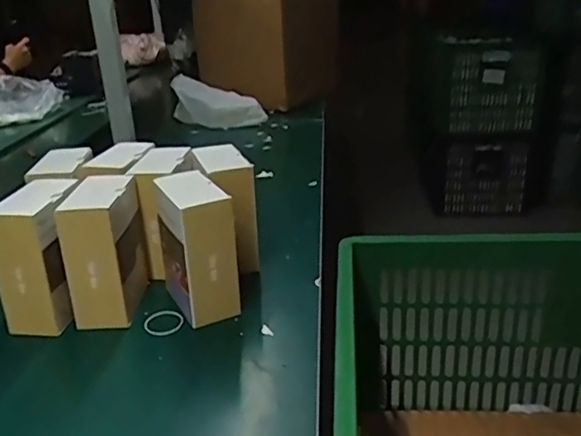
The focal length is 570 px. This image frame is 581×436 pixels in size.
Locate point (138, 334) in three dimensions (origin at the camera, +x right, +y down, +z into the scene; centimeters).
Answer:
(-18.6, 14.3, 70.2)

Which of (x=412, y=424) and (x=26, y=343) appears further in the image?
(x=412, y=424)

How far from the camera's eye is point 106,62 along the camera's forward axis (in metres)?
1.133

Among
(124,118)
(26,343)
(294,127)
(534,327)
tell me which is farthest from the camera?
(294,127)

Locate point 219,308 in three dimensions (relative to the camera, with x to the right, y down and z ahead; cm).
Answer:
(-8.8, 11.1, 70.4)

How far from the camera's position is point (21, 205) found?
0.667m

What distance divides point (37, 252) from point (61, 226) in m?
0.041

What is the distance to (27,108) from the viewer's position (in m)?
1.786

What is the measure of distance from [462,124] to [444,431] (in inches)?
80.44

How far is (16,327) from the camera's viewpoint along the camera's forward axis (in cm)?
68.8

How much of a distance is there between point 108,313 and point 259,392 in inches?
8.81

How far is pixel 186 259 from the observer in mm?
672

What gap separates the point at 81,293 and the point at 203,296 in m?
0.146

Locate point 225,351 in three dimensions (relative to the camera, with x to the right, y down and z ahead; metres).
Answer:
(-0.077, 0.160, 0.687)

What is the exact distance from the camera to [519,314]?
0.765m

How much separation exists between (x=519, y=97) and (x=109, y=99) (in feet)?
5.499

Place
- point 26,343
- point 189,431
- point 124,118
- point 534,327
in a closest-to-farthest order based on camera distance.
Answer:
point 189,431, point 26,343, point 534,327, point 124,118

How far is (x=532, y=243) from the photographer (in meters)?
0.731

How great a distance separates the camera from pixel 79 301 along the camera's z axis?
0.691 meters

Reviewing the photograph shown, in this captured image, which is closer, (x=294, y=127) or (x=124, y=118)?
(x=124, y=118)

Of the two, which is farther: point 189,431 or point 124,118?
point 124,118

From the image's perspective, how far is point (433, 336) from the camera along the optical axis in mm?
795

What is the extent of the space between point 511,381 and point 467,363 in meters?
0.068
